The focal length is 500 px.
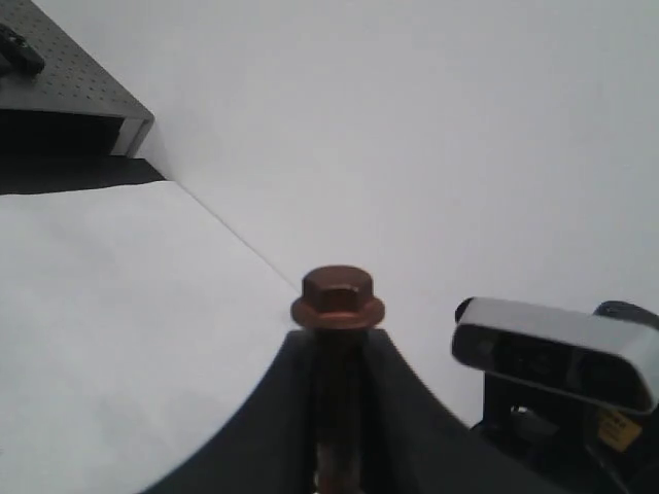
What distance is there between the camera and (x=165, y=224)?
2.426 feet

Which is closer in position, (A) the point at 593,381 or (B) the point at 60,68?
(A) the point at 593,381

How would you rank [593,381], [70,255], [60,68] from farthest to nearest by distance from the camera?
[60,68] > [70,255] > [593,381]

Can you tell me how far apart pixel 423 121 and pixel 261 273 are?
339mm

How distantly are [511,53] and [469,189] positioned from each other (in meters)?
0.176

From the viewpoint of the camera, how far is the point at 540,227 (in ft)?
2.113

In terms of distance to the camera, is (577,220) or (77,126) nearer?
(577,220)

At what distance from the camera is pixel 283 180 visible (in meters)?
0.788

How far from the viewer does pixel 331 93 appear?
73.2 centimetres

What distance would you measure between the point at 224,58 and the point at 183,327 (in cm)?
43.8

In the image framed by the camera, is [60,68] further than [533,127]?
Yes

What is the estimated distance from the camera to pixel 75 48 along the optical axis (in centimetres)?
91.0

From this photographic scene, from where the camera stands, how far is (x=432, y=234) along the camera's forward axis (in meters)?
0.702

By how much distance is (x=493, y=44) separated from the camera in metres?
0.636

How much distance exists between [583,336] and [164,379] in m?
0.432

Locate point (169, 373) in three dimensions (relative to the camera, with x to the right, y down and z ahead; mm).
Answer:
(-159, 150, 526)

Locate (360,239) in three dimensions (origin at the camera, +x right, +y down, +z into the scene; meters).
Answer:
(0.057, 0.016, 0.748)

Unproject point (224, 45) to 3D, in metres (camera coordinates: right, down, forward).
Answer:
(-0.153, -0.288, 0.795)

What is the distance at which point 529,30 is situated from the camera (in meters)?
0.617

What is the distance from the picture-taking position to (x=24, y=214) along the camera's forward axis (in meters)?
0.578

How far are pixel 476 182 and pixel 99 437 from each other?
51.6 cm

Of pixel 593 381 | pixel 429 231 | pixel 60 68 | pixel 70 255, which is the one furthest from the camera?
pixel 60 68

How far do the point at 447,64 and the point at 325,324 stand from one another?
0.625m
